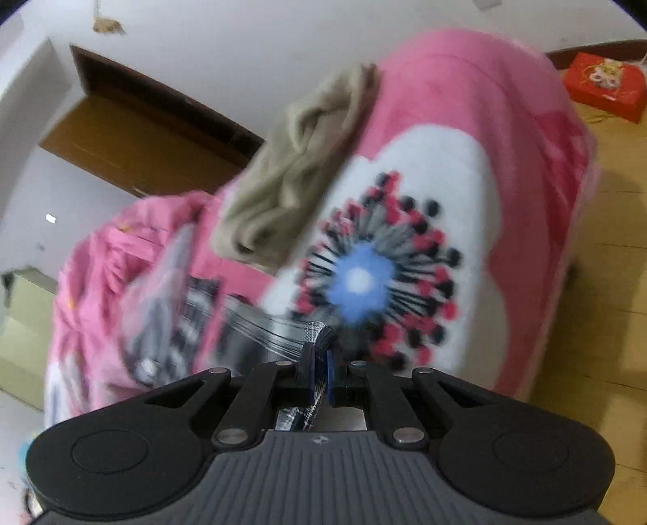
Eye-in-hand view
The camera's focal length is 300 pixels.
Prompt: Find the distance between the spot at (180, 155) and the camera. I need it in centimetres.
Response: 218.1 centimetres or so.

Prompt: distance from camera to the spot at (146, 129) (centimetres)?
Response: Roughly 203.5 centimetres.

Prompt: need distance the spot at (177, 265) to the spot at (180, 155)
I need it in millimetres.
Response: Estimated: 1931 millimetres.

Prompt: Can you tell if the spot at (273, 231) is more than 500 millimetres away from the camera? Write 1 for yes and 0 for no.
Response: 0

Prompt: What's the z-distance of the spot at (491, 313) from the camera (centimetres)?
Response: Around 15.5 centimetres.

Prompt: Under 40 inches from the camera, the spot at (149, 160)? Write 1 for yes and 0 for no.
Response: 0

